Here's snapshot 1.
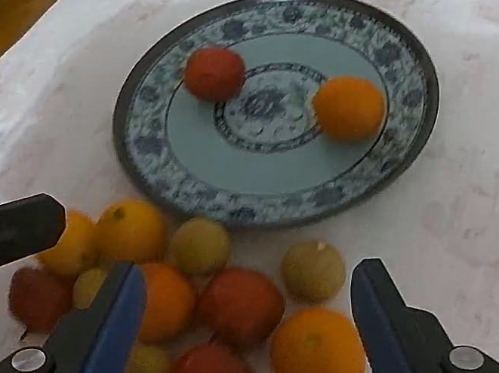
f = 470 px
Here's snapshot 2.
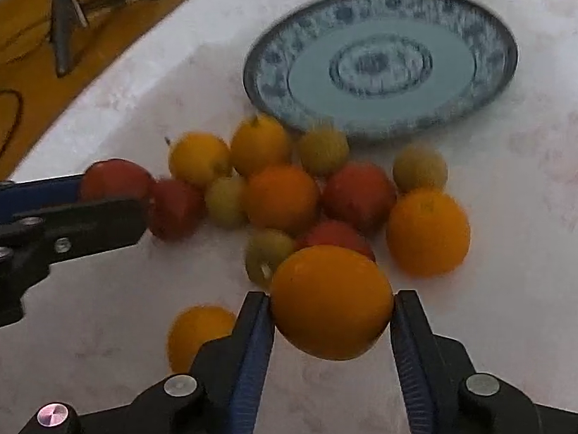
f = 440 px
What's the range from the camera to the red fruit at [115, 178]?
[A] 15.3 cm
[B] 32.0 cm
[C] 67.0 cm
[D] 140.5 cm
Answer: [A]
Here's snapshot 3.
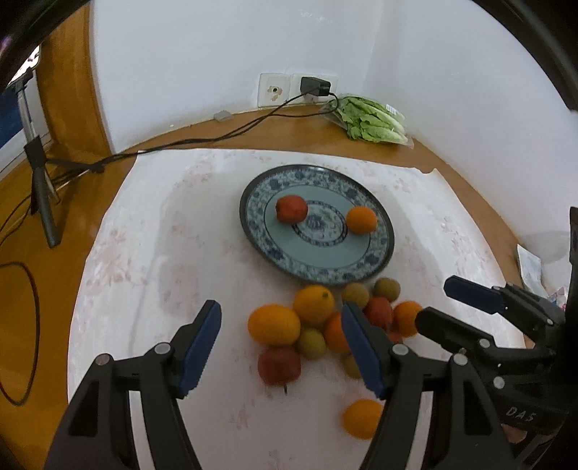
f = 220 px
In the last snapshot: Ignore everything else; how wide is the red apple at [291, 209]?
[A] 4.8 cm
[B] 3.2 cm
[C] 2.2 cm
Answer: [B]
